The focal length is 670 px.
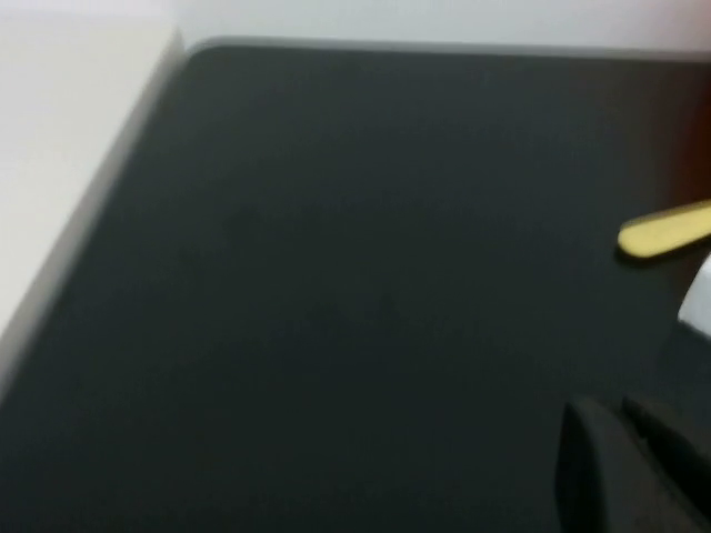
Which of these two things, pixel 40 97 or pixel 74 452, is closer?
pixel 74 452

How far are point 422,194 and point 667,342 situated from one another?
15.9cm

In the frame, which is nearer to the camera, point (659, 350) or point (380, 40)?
point (659, 350)

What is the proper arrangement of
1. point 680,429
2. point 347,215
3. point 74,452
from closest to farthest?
point 680,429 < point 74,452 < point 347,215

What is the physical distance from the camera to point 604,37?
524mm

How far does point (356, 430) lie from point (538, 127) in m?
0.269

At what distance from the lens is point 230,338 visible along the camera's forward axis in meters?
0.332

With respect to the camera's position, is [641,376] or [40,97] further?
[40,97]

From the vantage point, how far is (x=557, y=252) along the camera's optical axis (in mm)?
368

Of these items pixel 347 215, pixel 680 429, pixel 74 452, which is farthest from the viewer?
pixel 347 215

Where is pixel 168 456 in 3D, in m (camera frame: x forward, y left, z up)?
(0.287, 0.078, -0.077)

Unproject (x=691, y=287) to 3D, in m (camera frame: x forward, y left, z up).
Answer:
(0.319, -0.160, -0.005)

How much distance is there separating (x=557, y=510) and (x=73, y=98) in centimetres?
42.2

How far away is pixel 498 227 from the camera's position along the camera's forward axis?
385 millimetres

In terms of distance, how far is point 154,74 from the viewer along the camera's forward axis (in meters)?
0.517

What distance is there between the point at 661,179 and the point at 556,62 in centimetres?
15.8

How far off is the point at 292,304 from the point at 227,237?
0.223ft

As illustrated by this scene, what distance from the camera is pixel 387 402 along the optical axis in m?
0.302

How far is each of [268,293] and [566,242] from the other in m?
0.167

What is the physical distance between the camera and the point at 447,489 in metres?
0.272

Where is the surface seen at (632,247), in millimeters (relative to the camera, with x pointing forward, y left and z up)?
(362, -151, 15)

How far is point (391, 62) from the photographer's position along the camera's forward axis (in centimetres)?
53.1

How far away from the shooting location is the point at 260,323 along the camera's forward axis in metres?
0.337
